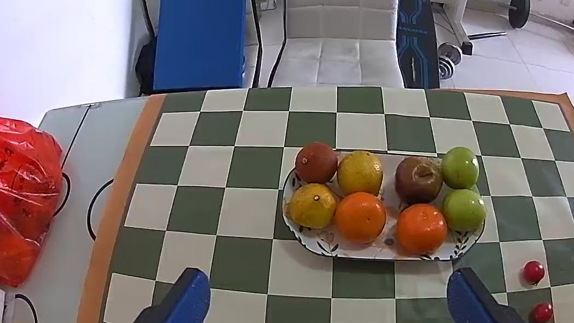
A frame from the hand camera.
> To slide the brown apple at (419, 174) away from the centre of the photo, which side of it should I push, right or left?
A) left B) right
A)
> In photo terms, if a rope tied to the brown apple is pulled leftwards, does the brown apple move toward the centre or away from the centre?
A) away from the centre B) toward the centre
B)
